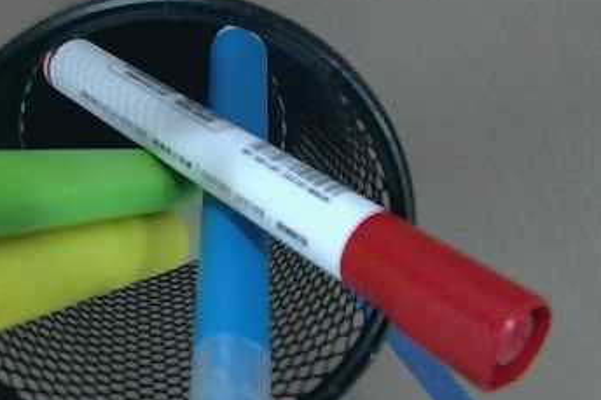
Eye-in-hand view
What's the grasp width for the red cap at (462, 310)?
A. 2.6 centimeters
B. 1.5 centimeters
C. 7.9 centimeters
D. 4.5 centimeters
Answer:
B. 1.5 centimeters
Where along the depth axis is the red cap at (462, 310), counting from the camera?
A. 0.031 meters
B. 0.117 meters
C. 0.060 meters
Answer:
B. 0.117 meters
